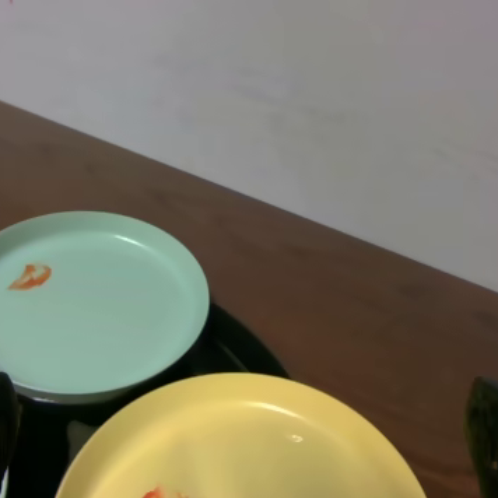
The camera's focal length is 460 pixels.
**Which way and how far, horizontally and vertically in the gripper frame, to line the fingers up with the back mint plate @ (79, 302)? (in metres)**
left: 0.122, down: 0.111

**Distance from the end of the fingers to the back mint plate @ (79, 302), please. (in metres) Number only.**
0.282

